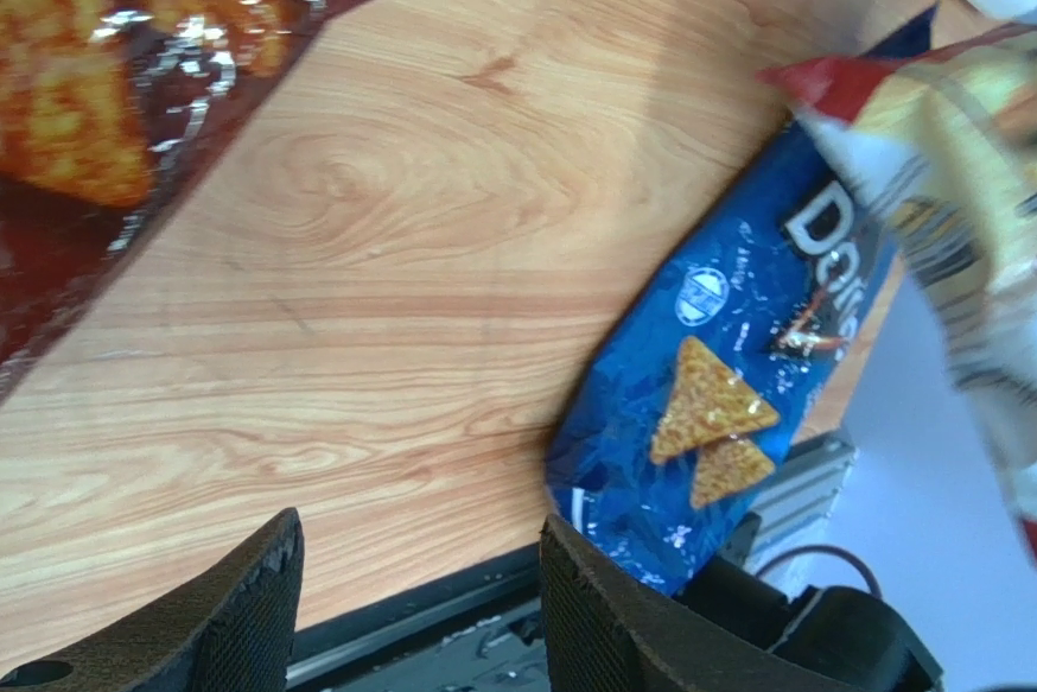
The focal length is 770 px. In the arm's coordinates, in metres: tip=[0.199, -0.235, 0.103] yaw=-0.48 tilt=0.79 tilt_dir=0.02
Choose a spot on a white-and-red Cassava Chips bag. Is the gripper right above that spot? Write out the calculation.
White-and-red Cassava Chips bag: at (996, 139)
Going straight down, the gripper lands at: (187, 363)
Gap right in the image ≈ 0.240 m
Gap up in the image ≈ 0.050 m
Image right, in the arm's axes = (cos(yaw), sin(yaw)) = (cos(-0.48), sin(-0.48)) = (0.887, -0.462)
Image up, in the arm's axes = (-sin(yaw), cos(yaw)) = (0.462, 0.887)
Move = gap right × image right + gap up × image up = 0.240 × (0.887, -0.462) + 0.050 × (0.462, 0.887) = (0.236, -0.067) m
New position = tip + move = (0.199, -0.235) + (0.236, -0.067) = (0.435, -0.302) m
Distance to move = √(0.236² + (-0.067)²) = 0.245 m
Lined up (within 0.02 m)? 0.245 ≥ 0.02, so no
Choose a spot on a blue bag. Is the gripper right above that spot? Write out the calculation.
Blue bag: at (763, 287)
Going straight down, the gripper lands at: (187, 363)
Gap right in the image ≈ 0.281 m
Gap up in the image ≈ -0.034 m (as if seen from straight overhead; perspective puts the point's pixel above the landing spot)
Image right, in the arm's axes = (cos(yaw), sin(yaw)) = (cos(-0.48), sin(-0.48)) = (0.887, -0.462)
Image up, in the arm's axes = (-sin(yaw), cos(yaw)) = (0.462, 0.887)
Move = gap right × image right + gap up × image up = 0.281 × (0.887, -0.462) + (-0.034) × (0.462, 0.887) = (0.234, -0.160) m
New position = tip + move = (0.199, -0.235) + (0.234, -0.160) = (0.433, -0.395) m
Distance to move = √(0.234² + (-0.160)²) = 0.283 m
Lined up (within 0.02 m)? 0.283 ≥ 0.02, so no
